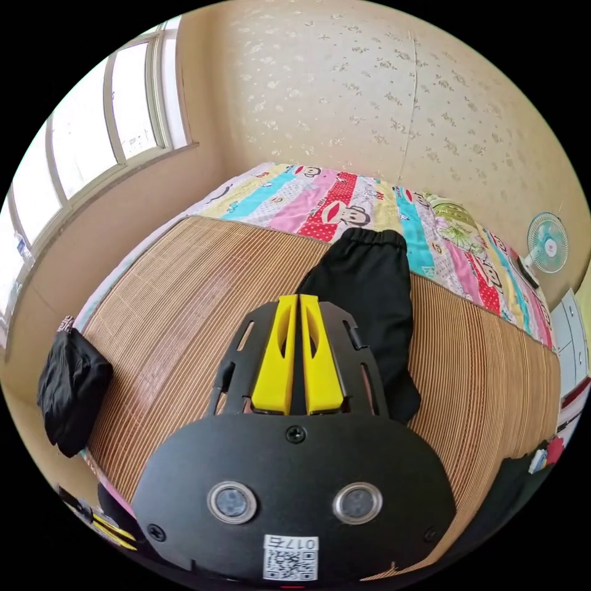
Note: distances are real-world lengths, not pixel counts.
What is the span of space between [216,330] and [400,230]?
2.125 feet

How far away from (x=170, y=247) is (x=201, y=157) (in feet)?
3.189

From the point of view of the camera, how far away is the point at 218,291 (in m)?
0.356

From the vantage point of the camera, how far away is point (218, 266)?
0.401 meters

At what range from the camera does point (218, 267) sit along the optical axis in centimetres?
39.9

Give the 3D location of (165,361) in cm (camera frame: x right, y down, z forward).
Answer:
(-24.7, 11.2, 26.1)

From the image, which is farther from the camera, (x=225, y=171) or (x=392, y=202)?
(x=225, y=171)

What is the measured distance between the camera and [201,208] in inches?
23.83

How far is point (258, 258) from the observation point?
1.361 ft

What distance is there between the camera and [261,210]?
568 mm

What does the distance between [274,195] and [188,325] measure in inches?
24.31

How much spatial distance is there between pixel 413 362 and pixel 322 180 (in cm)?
90.5

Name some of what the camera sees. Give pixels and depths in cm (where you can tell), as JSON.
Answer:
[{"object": "quilt", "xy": [345, 203], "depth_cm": 61.3}, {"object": "pants", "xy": [369, 301]}]

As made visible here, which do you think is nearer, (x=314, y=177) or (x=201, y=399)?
(x=201, y=399)

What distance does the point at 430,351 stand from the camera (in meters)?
0.276

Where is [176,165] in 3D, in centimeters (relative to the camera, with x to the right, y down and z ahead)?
(-77.1, -87.3, 74.3)

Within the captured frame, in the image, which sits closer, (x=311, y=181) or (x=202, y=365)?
(x=202, y=365)

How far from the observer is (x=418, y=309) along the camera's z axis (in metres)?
0.331
